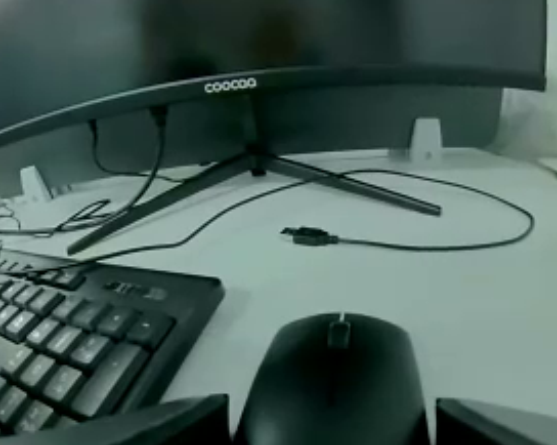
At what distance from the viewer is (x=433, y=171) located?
33.1cm

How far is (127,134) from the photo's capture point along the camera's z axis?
39.9 cm

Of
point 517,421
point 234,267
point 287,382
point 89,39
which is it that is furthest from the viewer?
point 89,39

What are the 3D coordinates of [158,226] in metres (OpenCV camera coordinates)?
(-0.109, 0.003, 0.281)

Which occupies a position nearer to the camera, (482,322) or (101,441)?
(101,441)

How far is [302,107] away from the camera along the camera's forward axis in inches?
14.37

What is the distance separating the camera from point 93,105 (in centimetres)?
26.1

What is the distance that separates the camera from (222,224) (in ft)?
0.878

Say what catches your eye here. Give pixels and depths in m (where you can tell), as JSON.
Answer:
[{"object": "black keyboard", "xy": [33, 335]}, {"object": "loose plug", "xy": [308, 234], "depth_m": 0.226}]

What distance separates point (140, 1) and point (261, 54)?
113 mm

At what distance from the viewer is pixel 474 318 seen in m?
0.138

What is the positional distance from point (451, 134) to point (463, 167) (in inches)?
2.31

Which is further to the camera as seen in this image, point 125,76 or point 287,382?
point 125,76

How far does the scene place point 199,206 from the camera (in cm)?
30.8

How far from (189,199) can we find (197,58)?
140 mm

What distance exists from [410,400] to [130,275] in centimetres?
16.5

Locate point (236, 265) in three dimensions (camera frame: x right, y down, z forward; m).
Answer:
(-0.029, 0.029, 0.211)

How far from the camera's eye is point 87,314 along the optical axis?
5.71 inches
